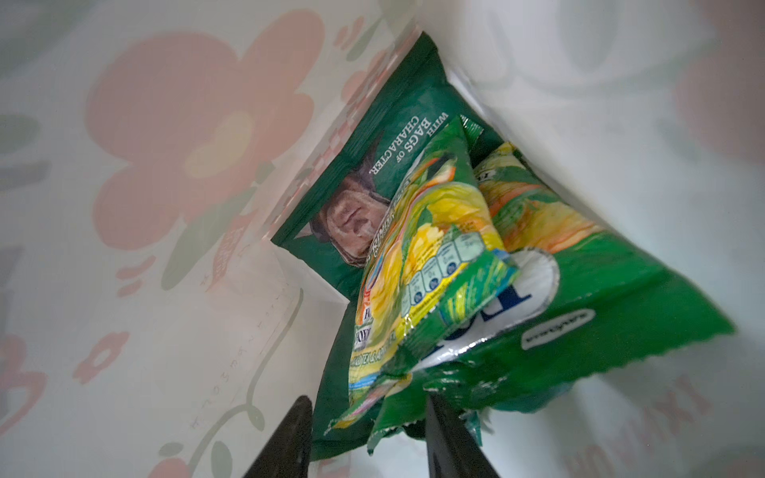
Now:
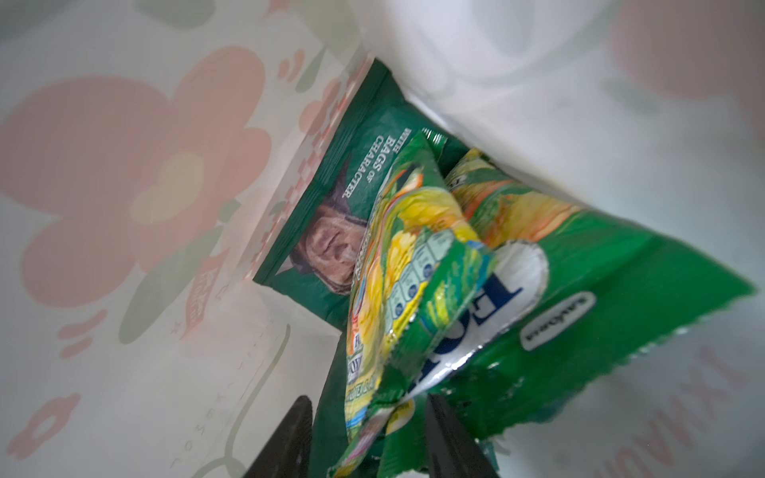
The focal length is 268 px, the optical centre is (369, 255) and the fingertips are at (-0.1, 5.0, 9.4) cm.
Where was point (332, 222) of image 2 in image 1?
[355, 196]
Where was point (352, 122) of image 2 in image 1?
[389, 96]
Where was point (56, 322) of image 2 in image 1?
[115, 263]
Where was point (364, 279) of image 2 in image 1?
[381, 257]
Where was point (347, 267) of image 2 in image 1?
[364, 242]
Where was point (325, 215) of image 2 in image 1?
[349, 188]
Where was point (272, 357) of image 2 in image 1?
[288, 318]
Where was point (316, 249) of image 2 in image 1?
[336, 221]
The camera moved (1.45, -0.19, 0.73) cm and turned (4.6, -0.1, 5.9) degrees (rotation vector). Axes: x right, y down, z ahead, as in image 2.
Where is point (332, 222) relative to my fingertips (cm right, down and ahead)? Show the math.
In image 1: (355, 196)
Lens distortion: small
Without the rotation = (355, 196) rotated by (-4.6, 0.1, -5.9) degrees = (351, 220)
Parallax in x = 351 − 332 = 19 px
Pixels from centre = 351 − 369 = -18 px
Depth = (focal length × move right − pixels from centre × move ahead) ÷ parallax = (268 × 1.45 − (-18) × 0.73) ÷ 19 = (388.6 − (-13.14)) ÷ 19 = 401.74 ÷ 19 = 21.1 cm
Right of the camera ≈ -2.9 cm
Down from the camera ≈ -2.4 cm
From the fingertips = (right, down, depth) − fingertips = (-2.9, -2.4, 21.1) − (-0.1, 5.0, 9.4) = (-2.8, -7.4, 11.7) cm
Between the fingers? no
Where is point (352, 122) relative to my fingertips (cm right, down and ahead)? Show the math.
In image 1: (389, 96)
Lens distortion: small, but non-square pixels can throw off triangulation
Depth by eye ≈ 17.9 cm
Right of the camera ≈ -1.1 cm
Down from the camera ≈ -8.4 cm
From the fingertips = (right, down, depth) − fingertips = (-1.1, -8.4, 17.9) − (-0.1, 5.0, 9.4) = (-1.0, -13.4, 8.5) cm
Between the fingers? no
